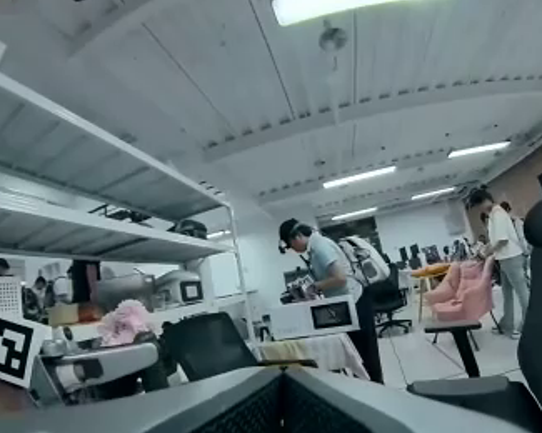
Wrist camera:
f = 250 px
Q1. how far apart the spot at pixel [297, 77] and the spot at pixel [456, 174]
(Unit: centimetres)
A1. About 406.8 cm.

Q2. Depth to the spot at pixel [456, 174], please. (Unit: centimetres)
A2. About 441.6 cm.

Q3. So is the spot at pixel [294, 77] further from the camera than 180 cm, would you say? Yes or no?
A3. Yes.

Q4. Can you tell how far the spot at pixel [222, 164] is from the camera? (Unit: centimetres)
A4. About 372.0 cm.

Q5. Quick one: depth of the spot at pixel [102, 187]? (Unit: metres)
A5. About 1.529 m.

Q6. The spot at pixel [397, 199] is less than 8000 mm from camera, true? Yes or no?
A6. Yes.

